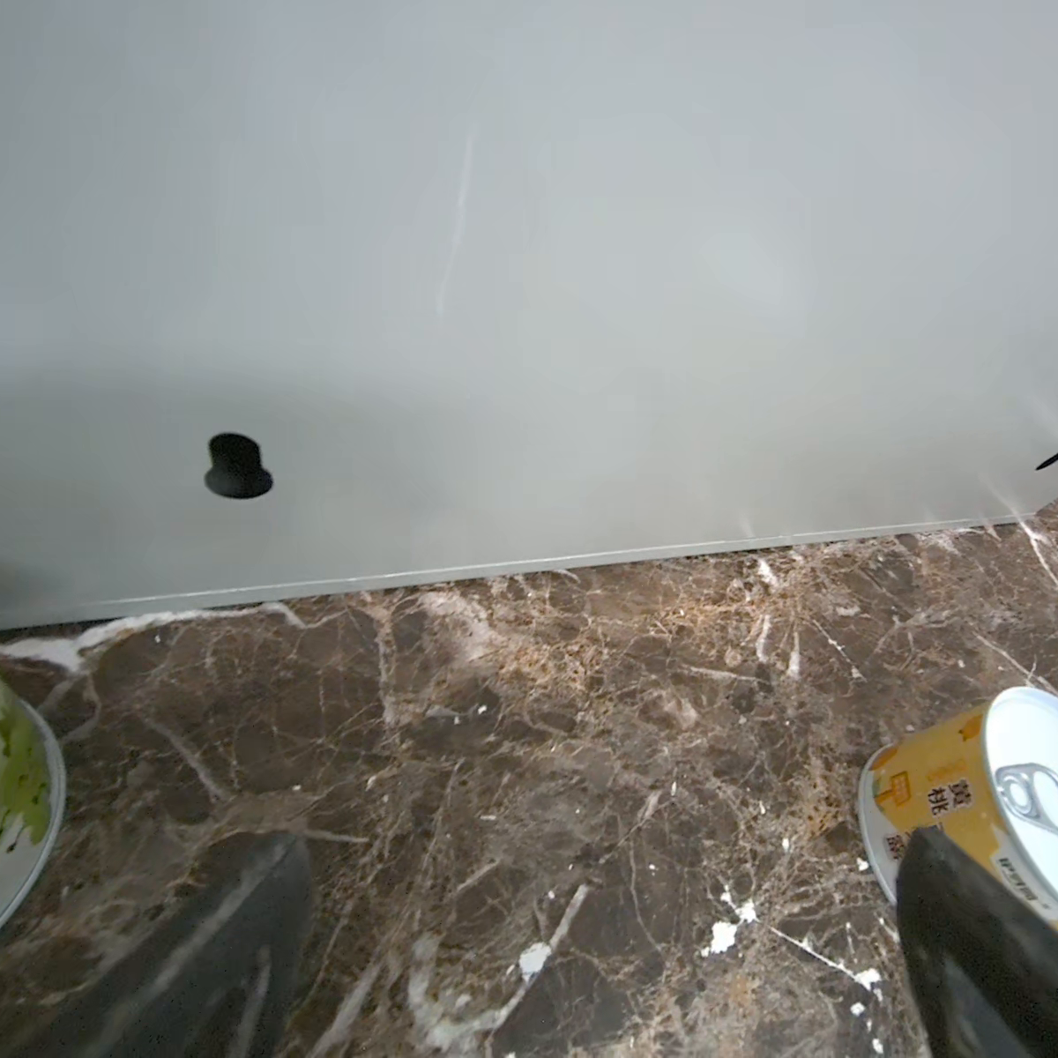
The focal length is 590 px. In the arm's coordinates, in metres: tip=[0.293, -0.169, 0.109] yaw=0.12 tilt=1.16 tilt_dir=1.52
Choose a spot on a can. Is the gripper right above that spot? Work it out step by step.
Can: at (1009, 777)
Going straight down, the gripper lands at: (464, 940)
Offset right in the image ~ 0.160 m
Offset up in the image ~ 0.040 m
Image right, in the arm's axes = (cos(yaw), sin(yaw)) = (cos(0.12), sin(0.12)) = (0.993, 0.120)
Image up, in the arm's axes = (-sin(yaw), cos(yaw)) = (-0.120, 0.993)
Move = offset right * image right + offset up * image up = 0.160 * (0.993, 0.120) + 0.040 * (-0.120, 0.993) = (0.154, 0.059) m
New position = tip + move = (0.293, -0.169) + (0.154, 0.059) = (0.447, -0.110) m
Distance to move = sqrt(0.154**2 + 0.059**2) = 0.165 m
Lined up (within 0.02 m)? 0.165 >= 0.02, so no
